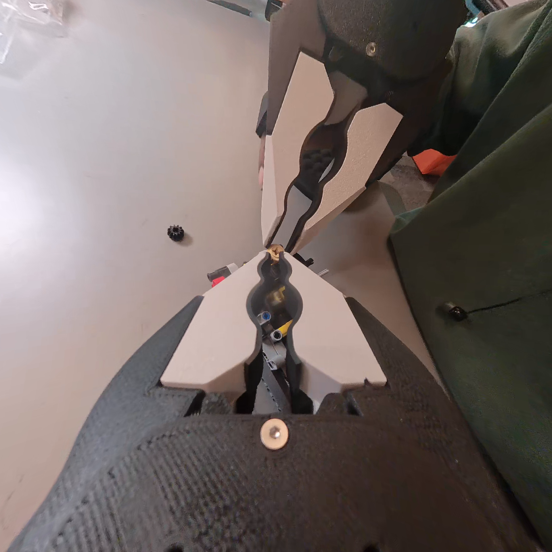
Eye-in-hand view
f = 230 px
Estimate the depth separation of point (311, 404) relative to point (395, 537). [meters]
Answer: Seen from the camera, point (311, 404) lies further off than point (395, 537) by about 0.142 m.
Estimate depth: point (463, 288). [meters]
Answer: Point (463, 288) lies at roughly 0.220 m from the camera.
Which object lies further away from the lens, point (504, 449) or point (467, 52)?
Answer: Given point (504, 449) and point (467, 52), the farther one from the lens is point (467, 52).
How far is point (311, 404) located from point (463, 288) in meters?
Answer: distance from point (311, 404) to point (463, 288) is roughly 0.179 m
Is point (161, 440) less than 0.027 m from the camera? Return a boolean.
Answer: false
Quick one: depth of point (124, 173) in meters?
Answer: The depth of point (124, 173) is 0.209 m.
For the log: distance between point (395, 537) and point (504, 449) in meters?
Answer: Between point (395, 537) and point (504, 449), the distance is 0.247 m.
